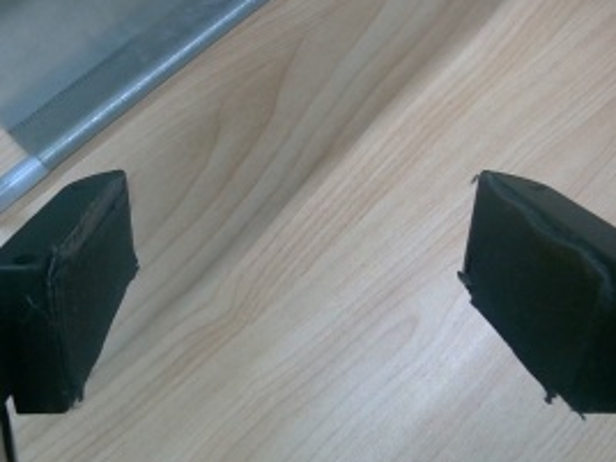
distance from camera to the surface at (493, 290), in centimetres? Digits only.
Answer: 10.1
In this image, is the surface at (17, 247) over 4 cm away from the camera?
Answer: yes
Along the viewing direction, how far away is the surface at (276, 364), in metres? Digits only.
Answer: 0.207
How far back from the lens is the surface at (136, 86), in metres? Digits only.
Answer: 0.224
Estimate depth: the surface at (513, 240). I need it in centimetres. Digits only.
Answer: 9.4
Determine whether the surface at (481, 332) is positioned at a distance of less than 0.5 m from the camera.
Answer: yes
